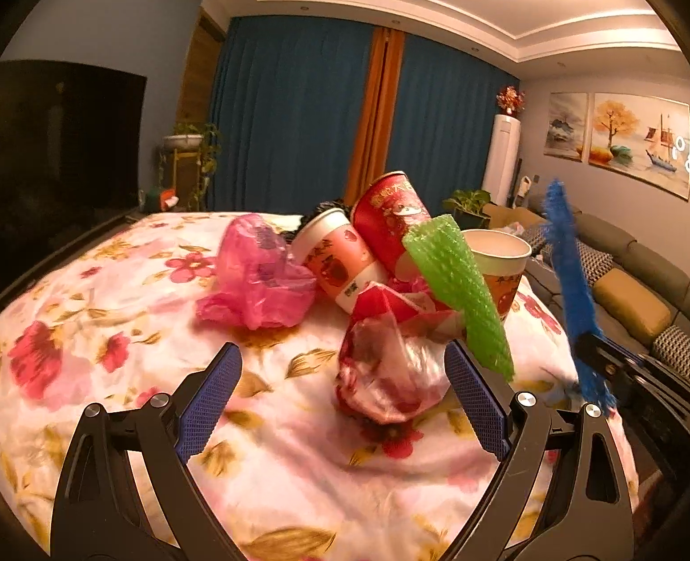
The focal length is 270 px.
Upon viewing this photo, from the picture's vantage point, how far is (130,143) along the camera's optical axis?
0.988 metres

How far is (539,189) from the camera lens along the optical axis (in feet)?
7.618

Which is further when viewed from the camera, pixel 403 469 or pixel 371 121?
pixel 371 121

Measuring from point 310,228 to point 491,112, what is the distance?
3.475m

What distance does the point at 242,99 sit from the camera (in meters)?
2.275

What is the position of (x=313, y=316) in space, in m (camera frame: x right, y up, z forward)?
(-0.029, -0.032, 0.244)

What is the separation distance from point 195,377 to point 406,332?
0.107 meters

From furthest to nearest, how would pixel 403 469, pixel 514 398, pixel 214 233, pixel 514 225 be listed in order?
1. pixel 514 225
2. pixel 214 233
3. pixel 403 469
4. pixel 514 398

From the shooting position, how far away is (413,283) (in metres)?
0.209

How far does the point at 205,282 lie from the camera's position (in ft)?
0.825

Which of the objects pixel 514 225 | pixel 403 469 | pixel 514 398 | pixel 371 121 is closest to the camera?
pixel 514 398

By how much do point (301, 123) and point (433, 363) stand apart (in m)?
2.937

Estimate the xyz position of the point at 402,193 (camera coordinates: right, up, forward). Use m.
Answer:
(0.053, 0.079, 0.234)

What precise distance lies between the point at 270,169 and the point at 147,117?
1.570 meters

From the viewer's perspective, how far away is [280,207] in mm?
2883

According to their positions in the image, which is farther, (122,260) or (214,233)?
(214,233)

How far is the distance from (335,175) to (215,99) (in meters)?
1.652

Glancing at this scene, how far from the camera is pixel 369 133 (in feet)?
8.492

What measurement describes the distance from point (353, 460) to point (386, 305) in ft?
0.296

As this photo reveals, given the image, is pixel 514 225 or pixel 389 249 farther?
pixel 514 225

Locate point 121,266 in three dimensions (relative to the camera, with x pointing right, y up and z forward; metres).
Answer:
(-0.251, 0.013, 0.228)

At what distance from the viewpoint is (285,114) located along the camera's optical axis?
2.420 metres

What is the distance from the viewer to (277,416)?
0.147m
